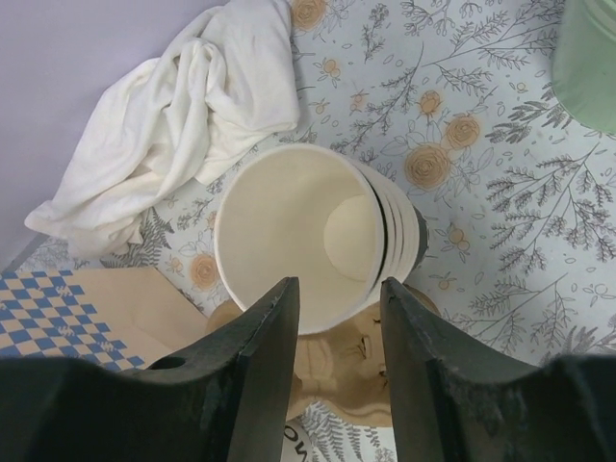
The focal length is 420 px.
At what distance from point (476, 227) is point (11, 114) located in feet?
1.491

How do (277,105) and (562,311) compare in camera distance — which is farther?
(277,105)

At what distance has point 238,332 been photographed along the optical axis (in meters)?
0.098

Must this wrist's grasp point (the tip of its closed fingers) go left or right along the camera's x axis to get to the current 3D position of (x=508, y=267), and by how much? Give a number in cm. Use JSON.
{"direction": "right", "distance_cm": 15.1}

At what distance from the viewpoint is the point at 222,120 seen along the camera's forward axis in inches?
16.31

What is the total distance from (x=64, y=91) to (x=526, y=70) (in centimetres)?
43.7

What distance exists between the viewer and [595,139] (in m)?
0.297

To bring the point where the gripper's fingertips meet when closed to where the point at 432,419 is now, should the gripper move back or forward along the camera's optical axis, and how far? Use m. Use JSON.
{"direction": "back", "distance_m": 0.085}

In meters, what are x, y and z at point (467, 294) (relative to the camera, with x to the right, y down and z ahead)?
(0.133, 0.053, 0.337)

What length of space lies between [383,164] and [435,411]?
330 millimetres

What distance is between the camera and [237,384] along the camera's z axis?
0.072 metres

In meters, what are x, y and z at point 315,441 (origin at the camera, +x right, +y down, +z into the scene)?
(0.007, 0.203, 0.399)

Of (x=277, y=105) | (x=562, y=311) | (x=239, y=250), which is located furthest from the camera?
(x=277, y=105)

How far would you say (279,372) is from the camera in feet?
0.351

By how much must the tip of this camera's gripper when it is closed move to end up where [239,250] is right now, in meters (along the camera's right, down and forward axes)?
(-0.047, -0.010, 0.074)

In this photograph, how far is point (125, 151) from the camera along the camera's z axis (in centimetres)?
44.6

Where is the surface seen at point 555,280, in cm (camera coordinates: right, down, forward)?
(19.2, 3.8, 30.7)

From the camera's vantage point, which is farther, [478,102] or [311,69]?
[311,69]

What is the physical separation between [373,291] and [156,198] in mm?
303

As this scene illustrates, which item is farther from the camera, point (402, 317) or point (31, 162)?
point (31, 162)

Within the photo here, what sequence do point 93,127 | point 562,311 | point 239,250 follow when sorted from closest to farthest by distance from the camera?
point 239,250, point 562,311, point 93,127

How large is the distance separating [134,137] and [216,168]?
0.085 m

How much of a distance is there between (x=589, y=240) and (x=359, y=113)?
0.725ft

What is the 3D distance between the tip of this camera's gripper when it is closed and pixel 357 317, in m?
0.222

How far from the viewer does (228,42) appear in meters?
0.410

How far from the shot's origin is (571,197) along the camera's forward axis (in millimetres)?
304

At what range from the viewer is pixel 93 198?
485mm
